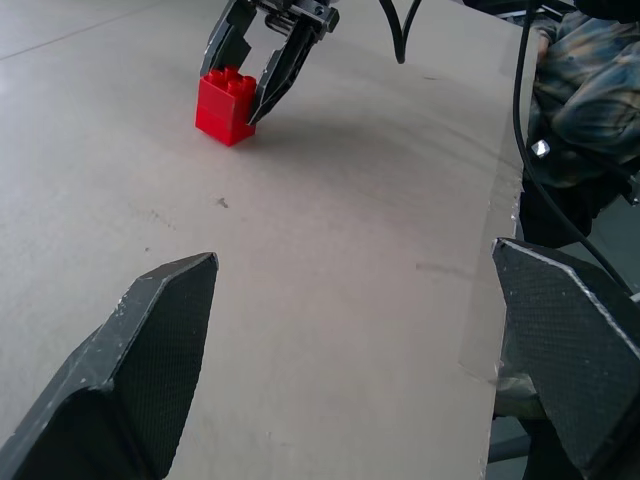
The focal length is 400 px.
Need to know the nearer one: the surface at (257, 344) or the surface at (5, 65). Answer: surface at (257, 344)
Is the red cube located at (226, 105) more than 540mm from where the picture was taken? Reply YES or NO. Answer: NO.
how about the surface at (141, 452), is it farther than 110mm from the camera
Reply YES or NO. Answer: NO.
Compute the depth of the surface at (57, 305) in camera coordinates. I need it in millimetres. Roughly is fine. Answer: 178
